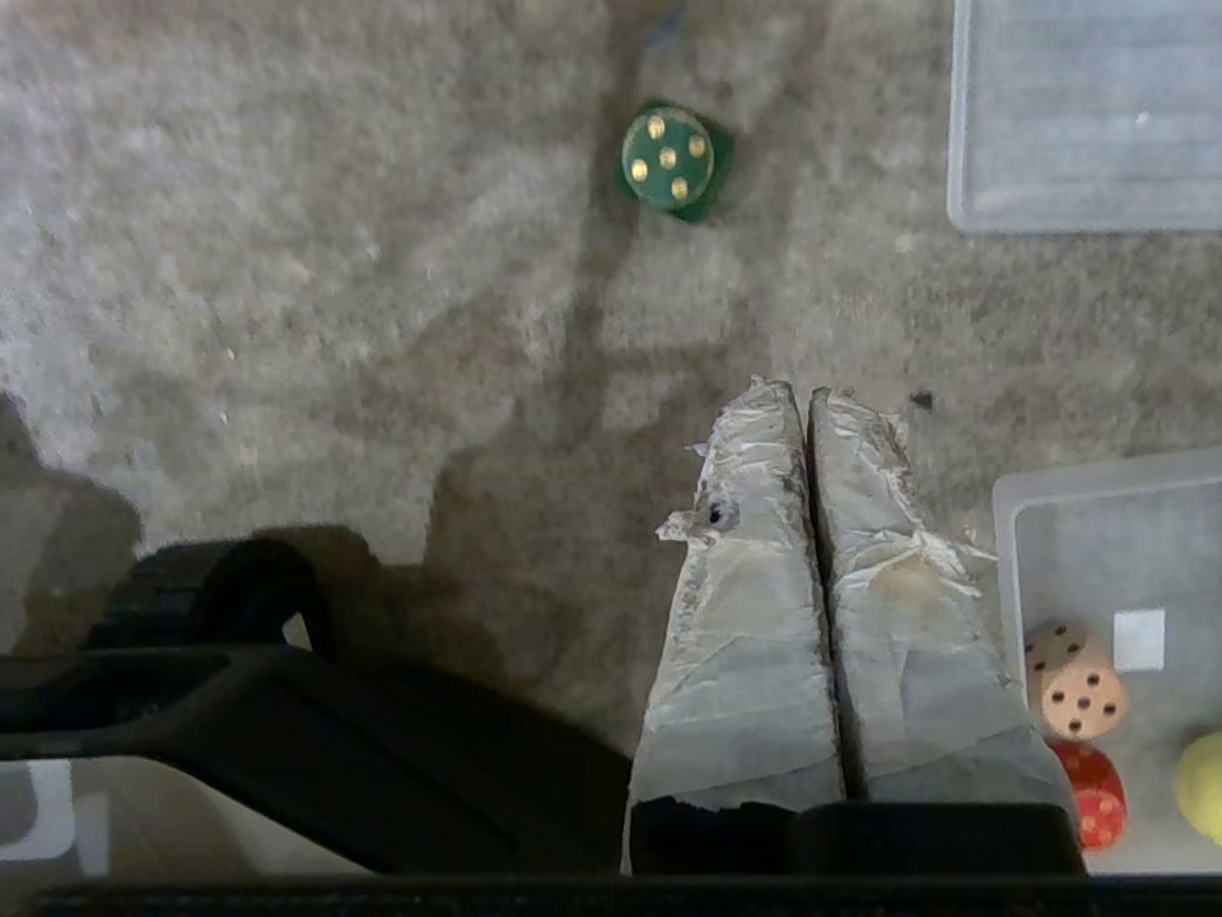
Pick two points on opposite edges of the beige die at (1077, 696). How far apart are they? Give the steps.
Actual size ≈ 6.7 cm
Edge pixels: (1046, 626), (1096, 737)
Size in pixels = sqrt((1096 - 1046)^2 + (737 - 626)^2) = 122 px
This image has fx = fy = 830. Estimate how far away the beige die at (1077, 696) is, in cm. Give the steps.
Distance = focal length * actual size / size in pixels = 830 * 6.7 / 122 = 45.6 cm
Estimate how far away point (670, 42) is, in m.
0.434
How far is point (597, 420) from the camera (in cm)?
49.1
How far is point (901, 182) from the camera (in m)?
0.445
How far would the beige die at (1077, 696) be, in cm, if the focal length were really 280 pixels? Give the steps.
Distance = focal length * actual size / size in pixels = 280 * 6.7 / 122 = 15.4 cm
